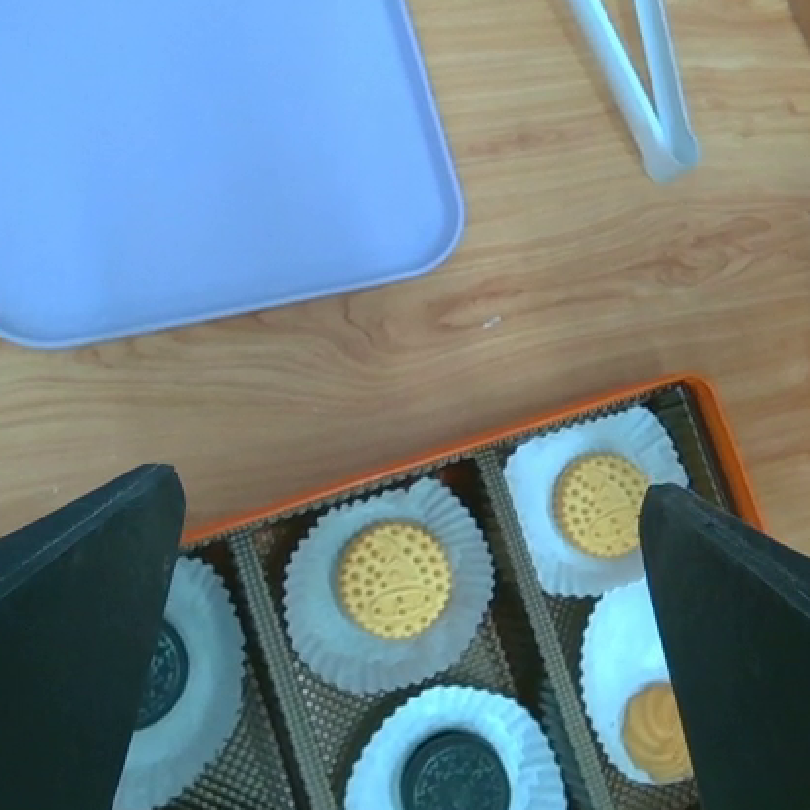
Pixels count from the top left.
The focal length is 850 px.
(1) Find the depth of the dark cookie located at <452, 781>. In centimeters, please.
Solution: 34.8 centimeters from the camera.
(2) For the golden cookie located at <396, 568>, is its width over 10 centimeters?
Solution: no
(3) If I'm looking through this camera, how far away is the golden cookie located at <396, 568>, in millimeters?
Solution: It's 357 millimeters away.
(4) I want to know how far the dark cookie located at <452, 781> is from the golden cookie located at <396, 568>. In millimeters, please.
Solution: 90 millimeters or so.
